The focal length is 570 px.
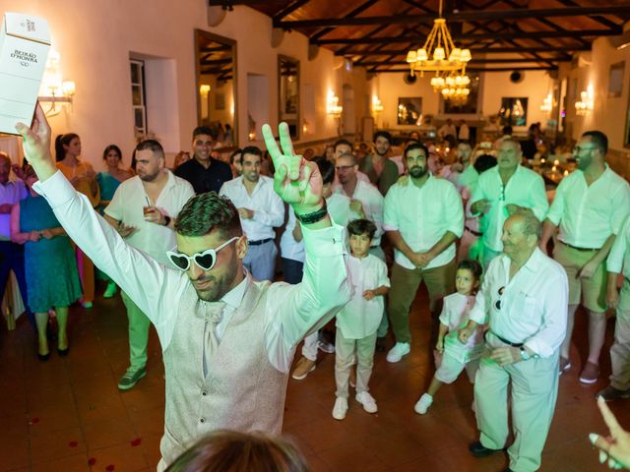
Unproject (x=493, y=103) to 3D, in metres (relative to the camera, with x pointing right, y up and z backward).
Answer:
(8.40, 6.22, -27.00)

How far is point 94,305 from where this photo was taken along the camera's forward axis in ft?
19.1

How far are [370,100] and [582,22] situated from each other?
11.9 meters

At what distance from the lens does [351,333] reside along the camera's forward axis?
3.69 meters

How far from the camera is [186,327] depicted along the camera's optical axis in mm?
1736

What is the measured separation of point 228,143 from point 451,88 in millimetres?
5757

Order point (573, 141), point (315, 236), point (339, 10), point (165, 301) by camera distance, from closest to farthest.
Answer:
1. point (315, 236)
2. point (165, 301)
3. point (339, 10)
4. point (573, 141)

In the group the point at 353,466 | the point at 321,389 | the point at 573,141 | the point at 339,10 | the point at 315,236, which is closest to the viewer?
the point at 315,236

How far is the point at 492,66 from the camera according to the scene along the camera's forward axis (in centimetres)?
2592

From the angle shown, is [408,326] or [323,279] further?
[408,326]

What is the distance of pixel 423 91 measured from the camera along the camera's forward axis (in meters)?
27.2

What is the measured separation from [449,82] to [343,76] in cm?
746

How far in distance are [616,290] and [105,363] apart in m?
3.82

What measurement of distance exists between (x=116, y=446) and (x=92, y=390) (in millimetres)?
797

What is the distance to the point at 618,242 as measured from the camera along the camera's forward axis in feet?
12.6

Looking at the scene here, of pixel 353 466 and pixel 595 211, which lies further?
pixel 595 211

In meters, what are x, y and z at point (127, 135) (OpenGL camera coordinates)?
(-2.38, 1.28, -7.28)

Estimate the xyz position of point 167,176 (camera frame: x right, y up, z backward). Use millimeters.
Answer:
(-1018, 412, -3973)

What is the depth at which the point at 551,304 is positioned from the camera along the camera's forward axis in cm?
285

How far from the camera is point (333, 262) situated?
1.47m

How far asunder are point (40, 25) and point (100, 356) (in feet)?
11.7

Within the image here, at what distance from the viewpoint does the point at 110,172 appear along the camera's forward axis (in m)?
6.41

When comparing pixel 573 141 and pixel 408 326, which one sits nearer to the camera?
pixel 408 326
